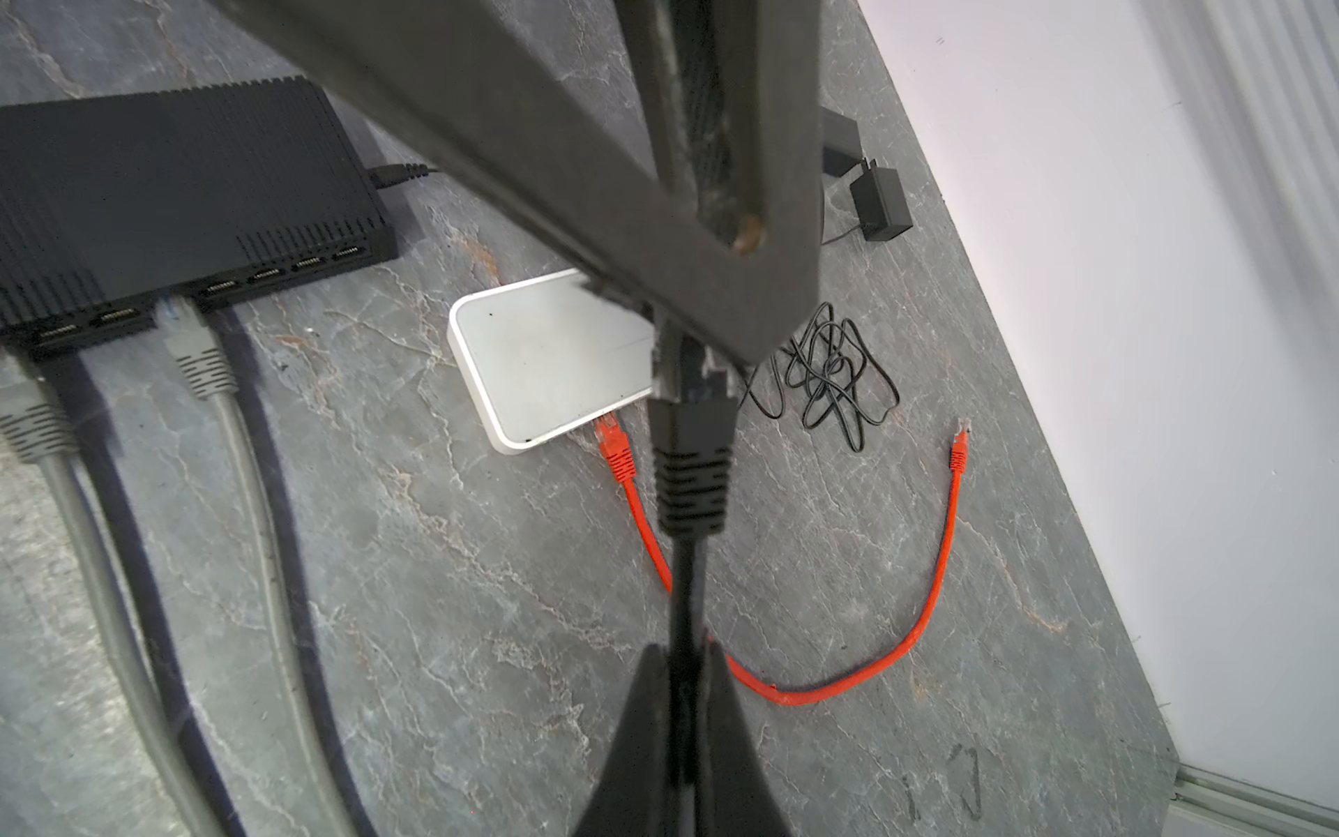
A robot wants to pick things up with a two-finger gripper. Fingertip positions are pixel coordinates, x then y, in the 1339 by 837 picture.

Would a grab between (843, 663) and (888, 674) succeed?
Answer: No

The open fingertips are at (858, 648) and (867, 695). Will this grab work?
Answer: Yes

